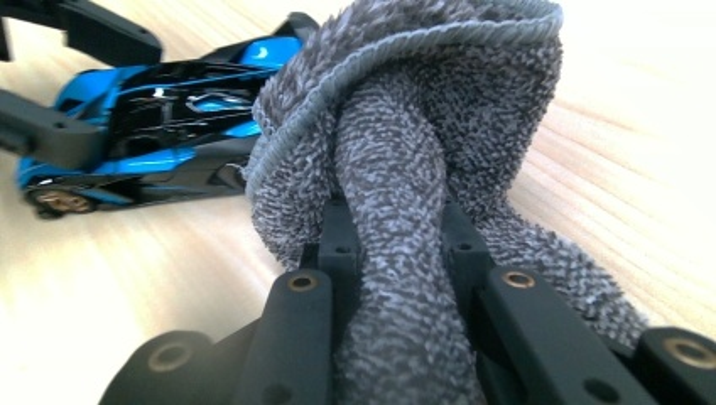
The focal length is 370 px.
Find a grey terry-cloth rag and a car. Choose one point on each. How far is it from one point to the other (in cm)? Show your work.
Grey terry-cloth rag: at (399, 112), depth: about 8.2 cm
Car: at (164, 110), depth: about 14.0 cm
Offset in the image plane: about 8.5 cm
Depth offset = 14.0 - 8.2 = 5.8 cm
Total distance = sqrt(offset in the image plane^2 + depth offset^2) = sqrt(8.5^2 + 5.8^2) = 10.3 cm
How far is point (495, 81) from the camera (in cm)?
8.1
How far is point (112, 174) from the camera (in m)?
0.142
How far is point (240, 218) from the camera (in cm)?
14.9
